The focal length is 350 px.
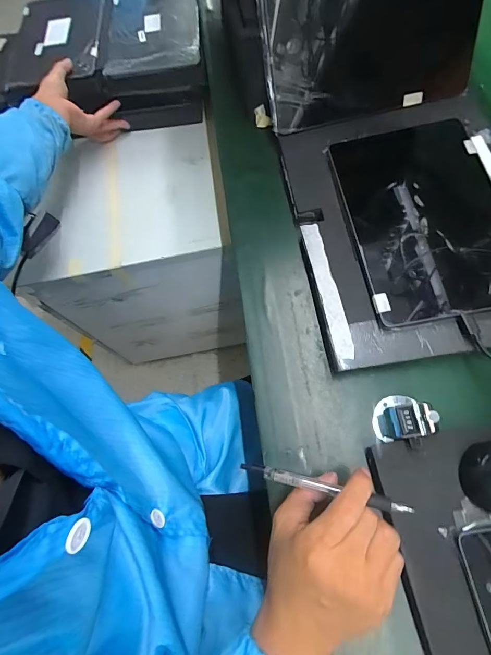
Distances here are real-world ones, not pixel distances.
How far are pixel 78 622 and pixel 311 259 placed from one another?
384mm

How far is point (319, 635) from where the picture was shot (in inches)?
10.37

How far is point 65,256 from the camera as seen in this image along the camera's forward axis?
57.5cm

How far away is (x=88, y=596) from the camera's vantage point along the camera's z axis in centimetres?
25.5

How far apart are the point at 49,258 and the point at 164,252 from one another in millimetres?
187

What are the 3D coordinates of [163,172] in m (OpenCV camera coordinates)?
(-0.149, -0.282, 0.634)

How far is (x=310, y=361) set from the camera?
398 mm

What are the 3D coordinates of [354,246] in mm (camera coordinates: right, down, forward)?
(126, -93, 403)

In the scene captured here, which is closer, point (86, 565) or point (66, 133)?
point (86, 565)

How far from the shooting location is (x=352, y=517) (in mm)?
262

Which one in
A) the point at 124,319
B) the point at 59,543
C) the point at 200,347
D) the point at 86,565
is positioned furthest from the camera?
the point at 200,347

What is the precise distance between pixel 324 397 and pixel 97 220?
48.8 cm

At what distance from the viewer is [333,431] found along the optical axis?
14.53 inches

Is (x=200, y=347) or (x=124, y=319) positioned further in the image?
(x=200, y=347)

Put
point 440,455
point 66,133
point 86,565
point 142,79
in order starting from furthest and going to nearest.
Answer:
point 142,79
point 66,133
point 440,455
point 86,565

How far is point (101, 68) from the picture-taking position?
1.796ft

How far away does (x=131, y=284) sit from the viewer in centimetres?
65.0

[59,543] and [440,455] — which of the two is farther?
[440,455]

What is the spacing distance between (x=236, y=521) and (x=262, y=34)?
62.9 cm

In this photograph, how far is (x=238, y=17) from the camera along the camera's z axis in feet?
1.369

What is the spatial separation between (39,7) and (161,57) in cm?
23.5

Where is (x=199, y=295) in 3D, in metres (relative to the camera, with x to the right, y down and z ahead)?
(-0.098, -0.068, 0.748)

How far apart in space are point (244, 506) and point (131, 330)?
48.9cm
